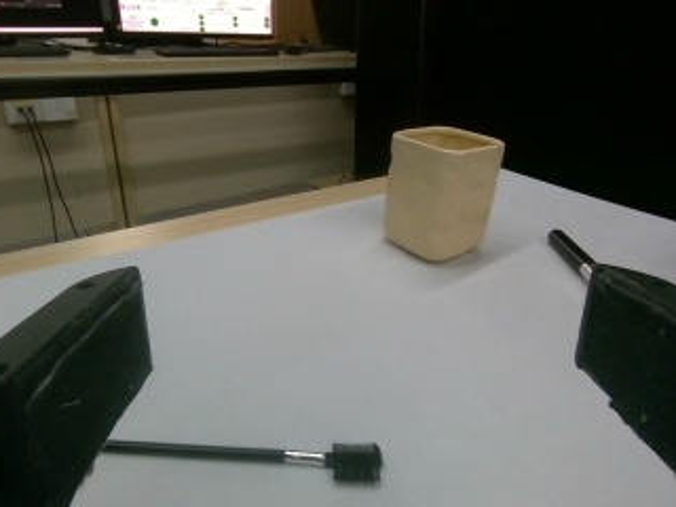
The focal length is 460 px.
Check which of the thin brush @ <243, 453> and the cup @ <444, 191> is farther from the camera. the cup
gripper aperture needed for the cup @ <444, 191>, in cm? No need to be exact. Something like 10 cm.
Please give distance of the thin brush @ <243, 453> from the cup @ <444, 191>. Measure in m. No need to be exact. That's roughly 0.27 m.
